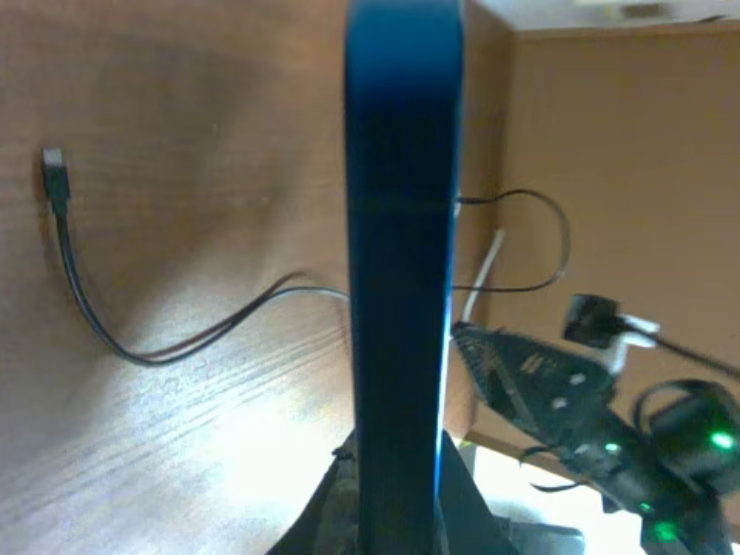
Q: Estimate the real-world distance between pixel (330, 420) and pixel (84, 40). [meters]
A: 0.412
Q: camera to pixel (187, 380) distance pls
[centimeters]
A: 37.5
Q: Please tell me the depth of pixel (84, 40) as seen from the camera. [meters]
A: 0.277
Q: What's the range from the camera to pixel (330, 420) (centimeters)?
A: 55.6
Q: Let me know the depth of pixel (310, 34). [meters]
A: 0.425
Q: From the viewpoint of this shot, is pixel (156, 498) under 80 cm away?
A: Yep.
